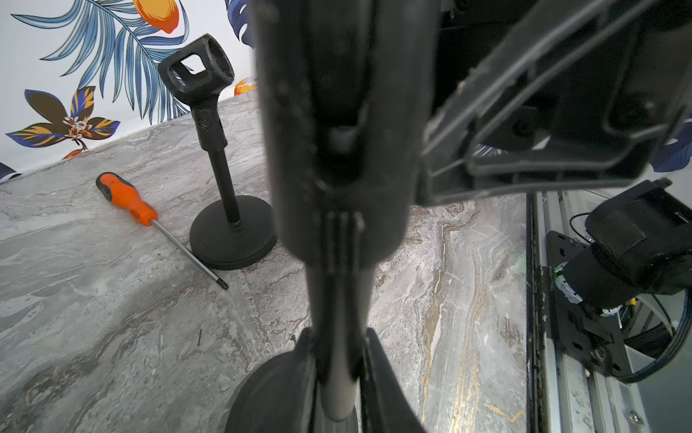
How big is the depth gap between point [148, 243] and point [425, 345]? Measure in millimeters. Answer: Looks like 43 mm.
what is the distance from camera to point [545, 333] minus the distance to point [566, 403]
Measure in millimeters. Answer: My estimate is 47 mm.
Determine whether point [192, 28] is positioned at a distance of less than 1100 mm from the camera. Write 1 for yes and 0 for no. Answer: 1
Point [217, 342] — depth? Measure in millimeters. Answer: Its depth is about 243 mm.
